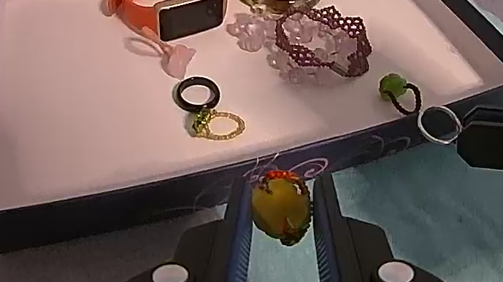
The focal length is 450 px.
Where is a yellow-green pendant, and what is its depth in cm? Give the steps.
Pixel: (279, 208)
Edges: (281, 170), (281, 243)
Size in pixels = 243 - 170 = 73 px
Physical size: about 2.1 cm
Distance = focal length * physical size / size in pixels = 450 * 2.1 / 73 = 12.9 cm
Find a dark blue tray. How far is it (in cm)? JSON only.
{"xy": [128, 217], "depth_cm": 16.6}
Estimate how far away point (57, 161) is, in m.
0.186
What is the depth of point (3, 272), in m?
0.144
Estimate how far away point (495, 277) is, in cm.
17.5
